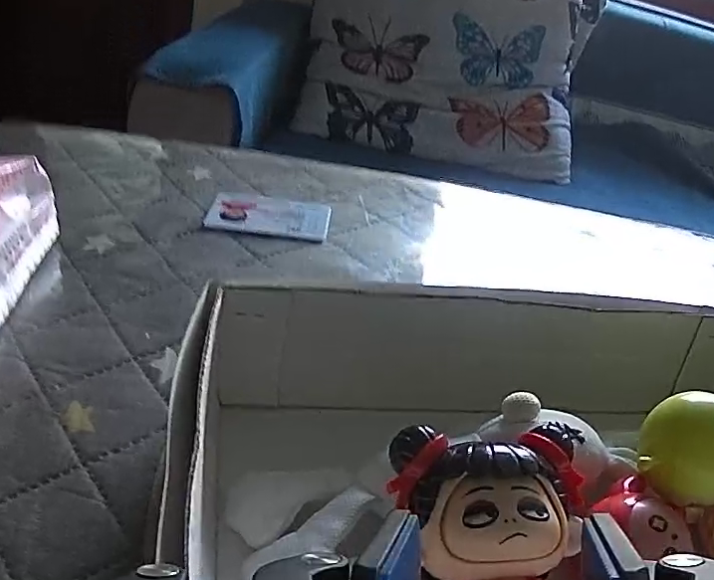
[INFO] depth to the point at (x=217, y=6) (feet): 6
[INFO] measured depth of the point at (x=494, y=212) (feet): 2
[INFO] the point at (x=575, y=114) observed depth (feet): 6
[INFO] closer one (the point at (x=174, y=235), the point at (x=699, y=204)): point at (x=174, y=235)
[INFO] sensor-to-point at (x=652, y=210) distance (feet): 5
